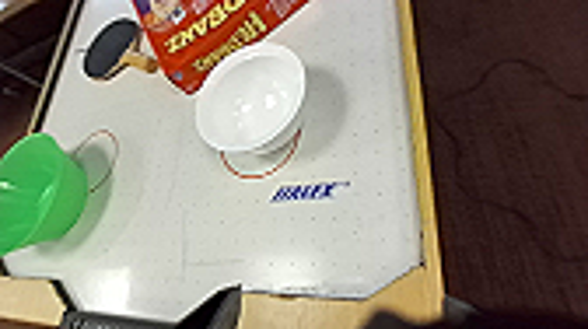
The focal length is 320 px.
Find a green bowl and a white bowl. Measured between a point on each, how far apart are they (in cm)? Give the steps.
Green bowl: pixel (36, 197), depth ~ 59.0 cm
White bowl: pixel (250, 99), depth ~ 42.7 cm
Offset in the image plane ~ 44.7 cm
Depth offset = 59.0 - 42.7 = 16.3 cm
Total distance = sqrt(offset in the image plane**2 + depth offset**2) = sqrt(44.7**2 + 16.3**2) = 47.6 cm
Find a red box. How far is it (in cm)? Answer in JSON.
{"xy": [218, 29], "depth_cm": 46.5}
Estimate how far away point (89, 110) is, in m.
0.646
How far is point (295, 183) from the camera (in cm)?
38.7
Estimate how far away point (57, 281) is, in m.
0.504
